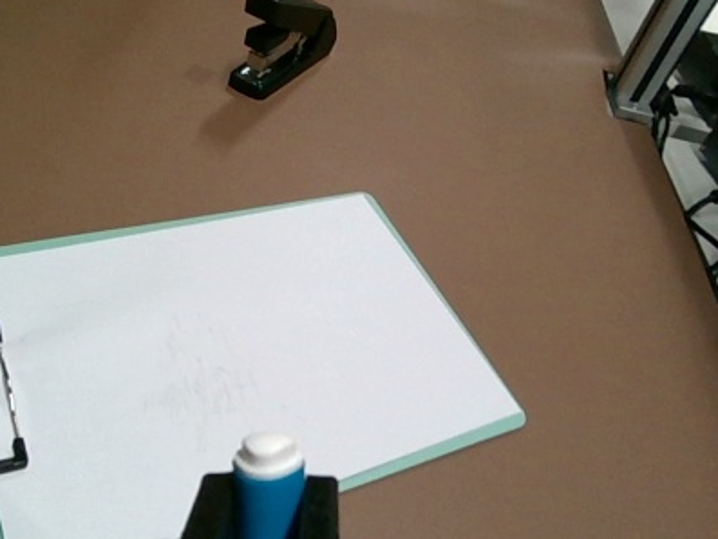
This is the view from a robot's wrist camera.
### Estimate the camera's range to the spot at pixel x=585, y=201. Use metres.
about 0.630 m

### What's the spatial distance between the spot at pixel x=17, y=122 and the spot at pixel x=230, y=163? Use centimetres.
about 16.5 cm

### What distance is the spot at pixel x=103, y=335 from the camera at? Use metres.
about 0.403 m

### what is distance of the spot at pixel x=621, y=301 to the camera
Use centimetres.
about 54.6 cm

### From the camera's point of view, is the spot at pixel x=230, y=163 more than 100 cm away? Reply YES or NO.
NO

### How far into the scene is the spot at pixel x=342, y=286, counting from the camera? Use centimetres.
about 48.0 cm

